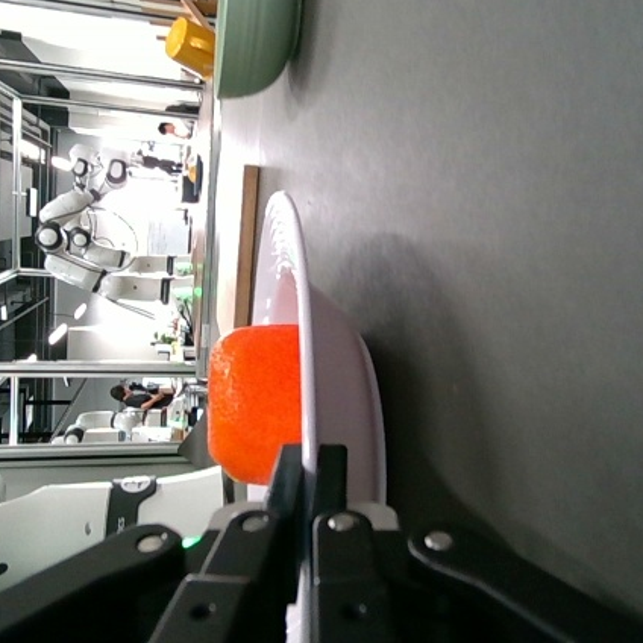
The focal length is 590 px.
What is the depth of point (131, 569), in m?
0.104
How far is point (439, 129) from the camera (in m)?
0.187
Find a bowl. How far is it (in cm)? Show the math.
Location: (260, 9)
Opposite edges: (219, 7), (299, 14)
Apparent span = √((299 - 219)² + (14 - 7)²) = 80 px
Real span ≈ 5.9 cm
Distance from the camera = focal length · real span / apparent span = 590 · 5.9 / 80 = 43.5 cm
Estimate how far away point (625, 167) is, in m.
0.107
